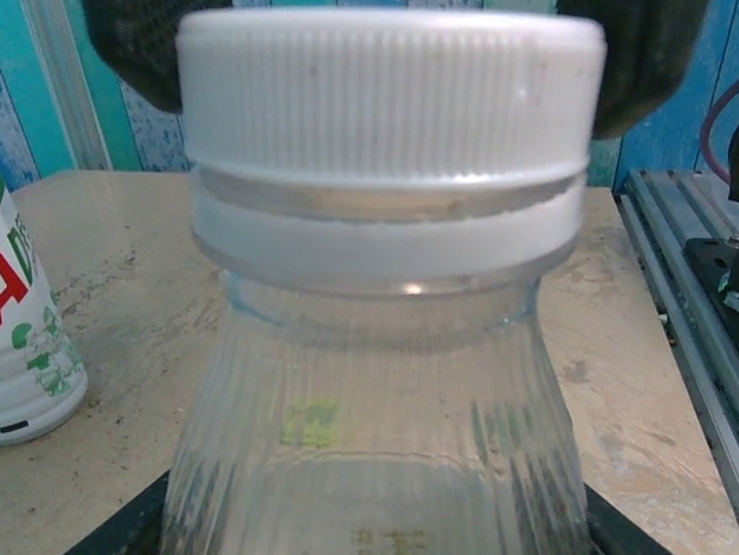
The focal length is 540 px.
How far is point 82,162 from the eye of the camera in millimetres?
781

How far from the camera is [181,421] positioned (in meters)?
0.294

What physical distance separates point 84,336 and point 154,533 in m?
0.347

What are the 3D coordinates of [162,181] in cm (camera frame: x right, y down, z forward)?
(-26.0, -12.0, 67.5)

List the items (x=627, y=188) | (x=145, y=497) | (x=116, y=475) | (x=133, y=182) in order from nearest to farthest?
(x=145, y=497), (x=116, y=475), (x=627, y=188), (x=133, y=182)

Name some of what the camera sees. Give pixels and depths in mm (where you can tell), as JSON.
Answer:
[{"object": "short clear bottle", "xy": [375, 474]}, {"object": "cap", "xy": [388, 94], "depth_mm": 50}]

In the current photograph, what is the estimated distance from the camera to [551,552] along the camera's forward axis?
6.5 cm

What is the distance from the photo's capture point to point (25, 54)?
695 millimetres

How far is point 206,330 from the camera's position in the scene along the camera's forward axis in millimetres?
374

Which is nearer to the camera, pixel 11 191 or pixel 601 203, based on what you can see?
pixel 601 203

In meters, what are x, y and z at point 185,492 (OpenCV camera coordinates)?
(-0.024, 0.028, 0.068)

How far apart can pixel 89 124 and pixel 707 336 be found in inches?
30.92

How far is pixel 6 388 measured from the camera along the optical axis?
10.51 inches

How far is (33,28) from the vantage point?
69.8cm

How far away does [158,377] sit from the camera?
33.1cm

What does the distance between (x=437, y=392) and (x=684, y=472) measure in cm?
24.6

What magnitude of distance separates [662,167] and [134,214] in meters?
0.596

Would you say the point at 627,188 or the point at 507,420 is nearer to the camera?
the point at 507,420
